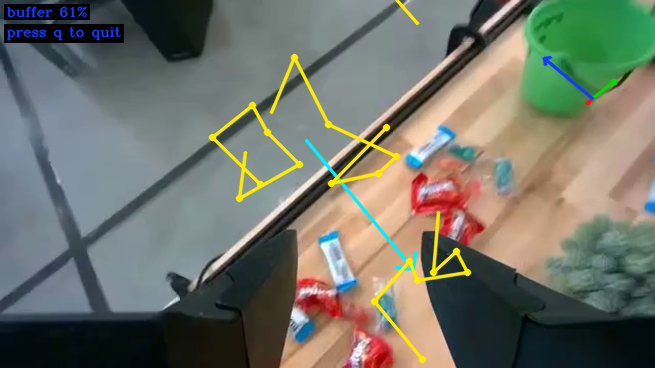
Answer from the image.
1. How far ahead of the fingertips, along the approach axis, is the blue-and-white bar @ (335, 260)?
335 mm.
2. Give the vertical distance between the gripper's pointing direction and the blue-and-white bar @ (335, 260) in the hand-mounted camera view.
Down 218 mm.
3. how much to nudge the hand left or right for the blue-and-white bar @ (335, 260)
Left 4 mm.
